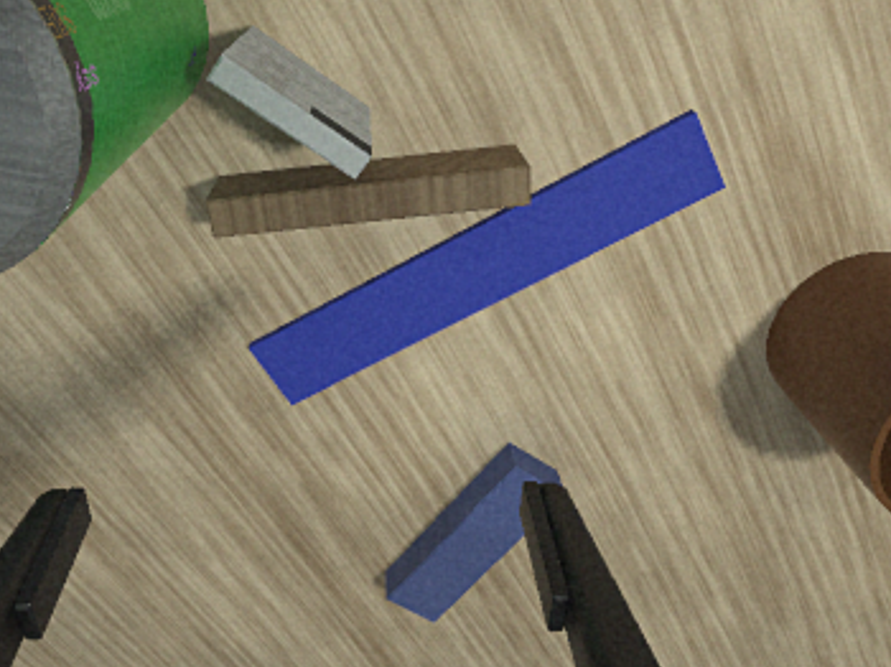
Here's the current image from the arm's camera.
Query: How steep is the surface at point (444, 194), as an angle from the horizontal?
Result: around 0 deg
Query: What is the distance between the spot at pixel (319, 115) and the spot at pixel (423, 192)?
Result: around 5cm
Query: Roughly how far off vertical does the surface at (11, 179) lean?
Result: around 90 deg
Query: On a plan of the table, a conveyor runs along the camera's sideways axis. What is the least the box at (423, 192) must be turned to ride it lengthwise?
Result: around 4 deg
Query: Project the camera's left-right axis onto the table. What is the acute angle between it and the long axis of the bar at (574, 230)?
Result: around 28 deg
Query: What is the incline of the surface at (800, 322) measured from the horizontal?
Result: around 88 deg
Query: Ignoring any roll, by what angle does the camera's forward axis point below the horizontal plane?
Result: around 60 deg
